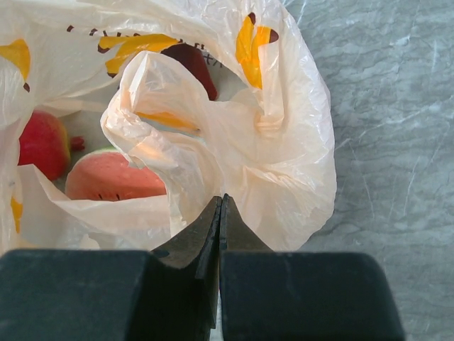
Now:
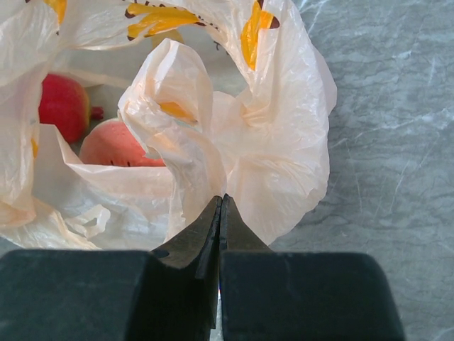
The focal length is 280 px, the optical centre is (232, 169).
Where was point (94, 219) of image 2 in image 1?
hidden
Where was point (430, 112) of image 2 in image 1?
[437, 101]
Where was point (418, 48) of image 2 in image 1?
[417, 32]
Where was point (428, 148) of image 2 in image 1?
[439, 141]
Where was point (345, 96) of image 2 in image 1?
[344, 93]
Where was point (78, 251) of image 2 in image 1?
on the gripper
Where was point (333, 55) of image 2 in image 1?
[325, 49]
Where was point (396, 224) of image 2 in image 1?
[413, 227]
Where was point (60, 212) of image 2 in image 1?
hidden
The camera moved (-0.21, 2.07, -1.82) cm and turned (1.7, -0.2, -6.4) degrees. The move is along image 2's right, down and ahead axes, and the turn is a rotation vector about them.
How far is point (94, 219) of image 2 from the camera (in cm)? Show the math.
In image 1: hidden, so can't triangulate
Depth ≈ 23.9 cm
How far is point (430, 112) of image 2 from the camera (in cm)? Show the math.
In image 1: (437, 101)
Lens distortion: small
With the camera's turn undone = (437, 101) rotated by (-1.7, 0.2, 6.4) degrees = (443, 133)
Parallax in y = 133 − 112 = 21 px
Pixels from centre = 133 − 169 = -36 px
Depth = (focal length × move down − pixels from centre × move ahead) / parallax = (280 × 2.07 − (-36) × (-1.82)) / 21 = (579.6 − 65.52) / 21 = 514.08 / 21 = 24.5 cm
